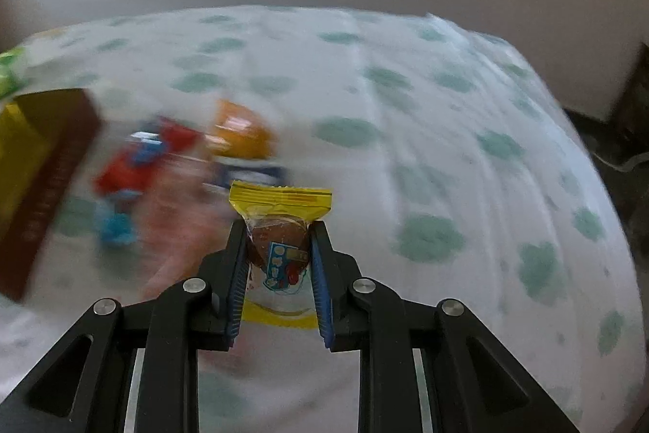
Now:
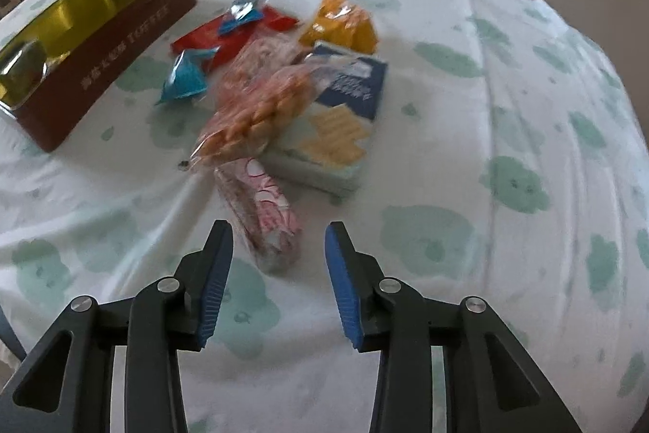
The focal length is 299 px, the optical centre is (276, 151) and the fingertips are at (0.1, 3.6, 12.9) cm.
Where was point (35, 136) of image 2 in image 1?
out of view
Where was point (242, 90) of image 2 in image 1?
[164, 233]
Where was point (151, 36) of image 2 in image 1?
[72, 173]
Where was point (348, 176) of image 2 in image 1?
[274, 289]
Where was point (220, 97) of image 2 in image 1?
[148, 239]
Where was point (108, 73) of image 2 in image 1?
[44, 220]
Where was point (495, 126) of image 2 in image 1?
[400, 188]
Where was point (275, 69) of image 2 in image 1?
[188, 203]
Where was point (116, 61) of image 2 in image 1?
[48, 208]
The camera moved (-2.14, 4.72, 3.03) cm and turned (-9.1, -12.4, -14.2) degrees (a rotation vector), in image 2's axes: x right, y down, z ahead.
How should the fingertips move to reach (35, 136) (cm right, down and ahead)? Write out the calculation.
Same point in image 1: out of view, so can't triangulate
Depth ~ 17.6 cm
Right of the camera ~ -18.9 cm
Down from the camera ~ -1.2 cm
Offset = (right, down, depth) - fingertips = (-18.9, -1.2, 17.6) - (0.1, 3.6, 12.9) = (-19.0, -4.8, 4.7) cm
If I closed now, would that point be between the fingertips? no
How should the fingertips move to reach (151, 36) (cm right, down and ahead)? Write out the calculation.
Same point in image 1: (72, 173)
Lens distortion: too large to triangulate
Depth ~ 25.9 cm
Right of the camera ~ -12.3 cm
Down from the camera ~ -11.2 cm
Offset = (right, down, depth) - fingertips = (-12.3, -11.2, 25.9) - (0.1, 3.6, 12.9) = (-12.4, -14.8, 13.0) cm
If I closed now, would that point be between the fingertips? no
